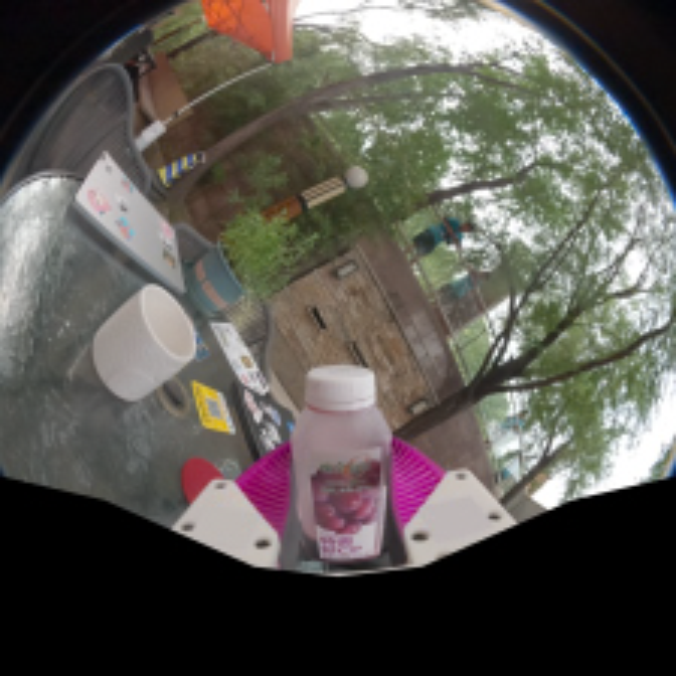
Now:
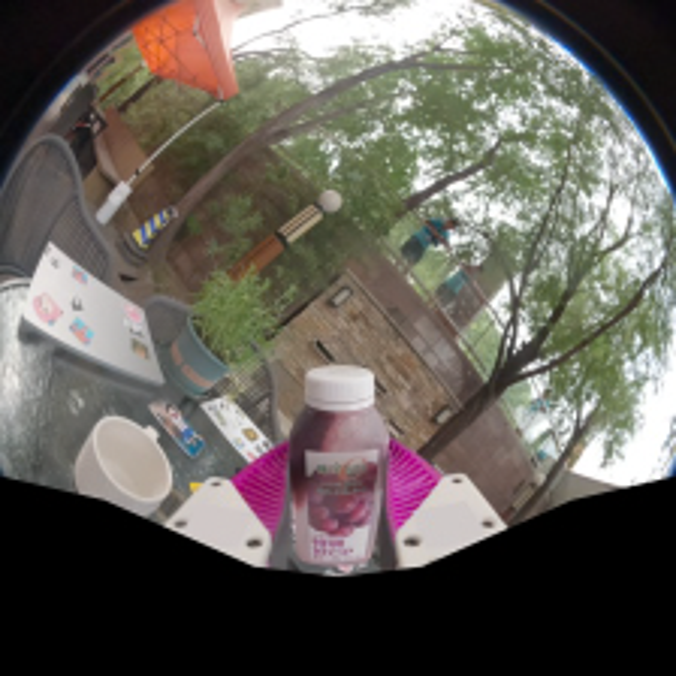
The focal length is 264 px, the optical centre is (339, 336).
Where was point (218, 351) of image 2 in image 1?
[239, 275]
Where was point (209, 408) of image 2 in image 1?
[216, 328]
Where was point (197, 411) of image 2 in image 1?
[206, 327]
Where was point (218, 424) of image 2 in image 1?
[222, 343]
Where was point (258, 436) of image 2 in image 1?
[251, 365]
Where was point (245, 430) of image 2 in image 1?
[242, 356]
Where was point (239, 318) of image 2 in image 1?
[264, 251]
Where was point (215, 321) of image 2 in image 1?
[242, 248]
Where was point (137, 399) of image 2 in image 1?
hidden
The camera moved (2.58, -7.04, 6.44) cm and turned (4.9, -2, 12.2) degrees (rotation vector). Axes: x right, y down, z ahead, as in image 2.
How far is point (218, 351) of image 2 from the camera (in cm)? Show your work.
In image 1: (239, 275)
Lens distortion: too large to triangulate
Depth ~ 48.6 cm
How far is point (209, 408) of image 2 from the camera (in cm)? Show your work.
In image 1: (216, 328)
Lens distortion: too large to triangulate
Depth ~ 53.1 cm
